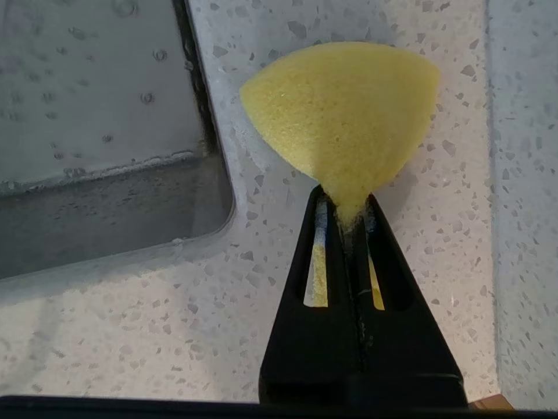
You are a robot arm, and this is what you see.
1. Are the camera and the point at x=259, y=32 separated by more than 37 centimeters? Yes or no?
No
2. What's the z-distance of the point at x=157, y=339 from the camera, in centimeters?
Looks like 16.2 centimeters.
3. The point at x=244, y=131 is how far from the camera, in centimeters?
The point at x=244, y=131 sits about 15.4 centimeters away.
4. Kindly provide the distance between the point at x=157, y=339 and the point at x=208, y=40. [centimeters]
It's about 12.3 centimeters.
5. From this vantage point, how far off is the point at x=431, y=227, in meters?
Roughly 0.165 meters.
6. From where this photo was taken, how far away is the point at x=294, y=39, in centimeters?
Roughly 14.9 centimeters from the viewpoint.
